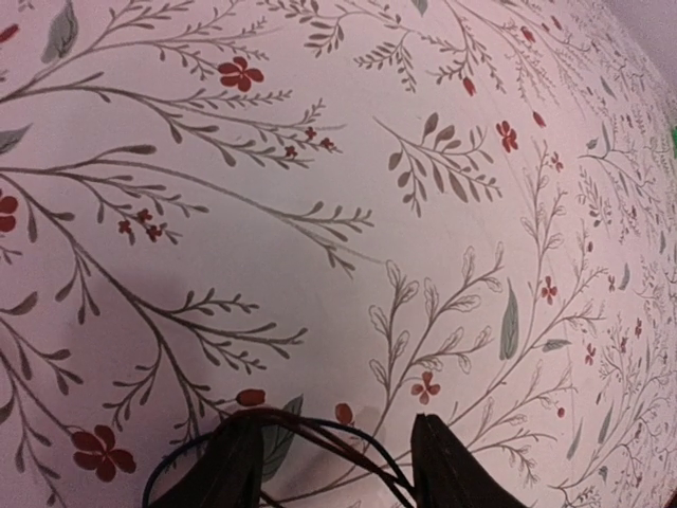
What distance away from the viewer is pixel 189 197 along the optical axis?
0.322 feet

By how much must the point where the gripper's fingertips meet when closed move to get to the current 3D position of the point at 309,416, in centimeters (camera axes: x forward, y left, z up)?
(1.0, 0.8, 0.0)

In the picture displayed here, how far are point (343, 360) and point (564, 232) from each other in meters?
0.143

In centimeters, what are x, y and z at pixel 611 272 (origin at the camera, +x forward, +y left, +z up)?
(19.2, -18.5, -1.6)

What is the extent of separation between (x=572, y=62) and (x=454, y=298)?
0.234m

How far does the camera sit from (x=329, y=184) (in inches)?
4.58

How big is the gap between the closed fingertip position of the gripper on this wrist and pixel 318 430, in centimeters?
1.3

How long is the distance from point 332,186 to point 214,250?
0.043 metres

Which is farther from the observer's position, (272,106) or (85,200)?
(272,106)

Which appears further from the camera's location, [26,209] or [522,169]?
[522,169]

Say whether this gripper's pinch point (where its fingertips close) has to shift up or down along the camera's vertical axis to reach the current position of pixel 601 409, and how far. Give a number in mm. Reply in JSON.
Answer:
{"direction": "down", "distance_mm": 52}

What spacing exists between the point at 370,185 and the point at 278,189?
33 mm

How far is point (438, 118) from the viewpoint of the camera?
141mm

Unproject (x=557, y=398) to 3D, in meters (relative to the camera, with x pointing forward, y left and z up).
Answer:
(0.154, -0.117, -0.078)

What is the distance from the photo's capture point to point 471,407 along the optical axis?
129 mm

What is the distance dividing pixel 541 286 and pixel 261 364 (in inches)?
5.27

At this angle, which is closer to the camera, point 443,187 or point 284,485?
point 284,485

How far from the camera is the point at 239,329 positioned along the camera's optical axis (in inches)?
3.91

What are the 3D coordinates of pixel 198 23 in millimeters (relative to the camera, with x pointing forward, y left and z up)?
(104, 48, 80)

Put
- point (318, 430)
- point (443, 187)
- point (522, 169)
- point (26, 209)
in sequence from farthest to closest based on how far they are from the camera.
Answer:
point (522, 169), point (443, 187), point (318, 430), point (26, 209)

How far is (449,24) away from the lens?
15.6 centimetres

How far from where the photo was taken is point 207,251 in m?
0.098

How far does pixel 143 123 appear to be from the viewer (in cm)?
9.4

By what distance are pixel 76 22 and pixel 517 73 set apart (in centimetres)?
21.6

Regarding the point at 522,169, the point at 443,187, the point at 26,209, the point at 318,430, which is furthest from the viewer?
the point at 522,169

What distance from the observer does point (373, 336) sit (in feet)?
0.380

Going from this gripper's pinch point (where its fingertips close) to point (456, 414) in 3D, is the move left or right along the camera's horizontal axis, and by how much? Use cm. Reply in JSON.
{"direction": "right", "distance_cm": 4.7}
